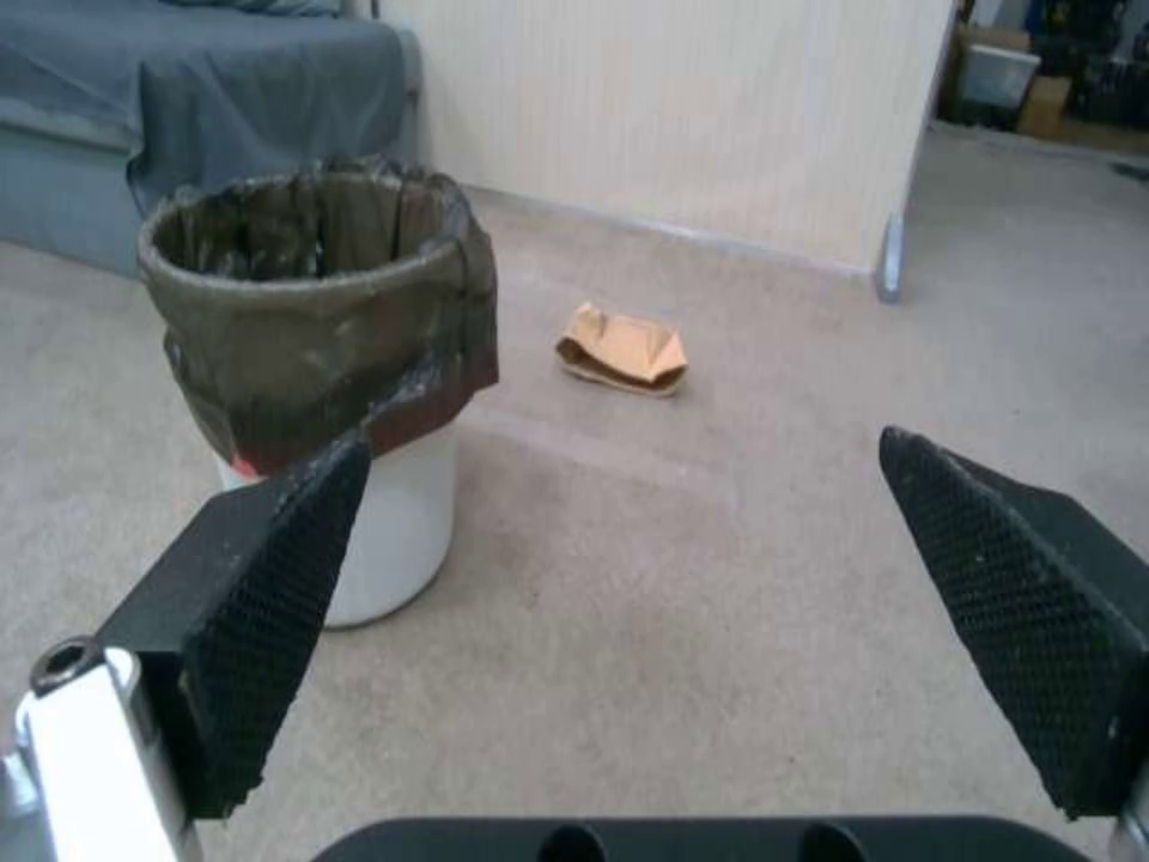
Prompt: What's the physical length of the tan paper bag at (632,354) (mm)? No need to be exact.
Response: about 187 mm

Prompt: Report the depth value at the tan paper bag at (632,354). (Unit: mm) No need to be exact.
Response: about 881 mm

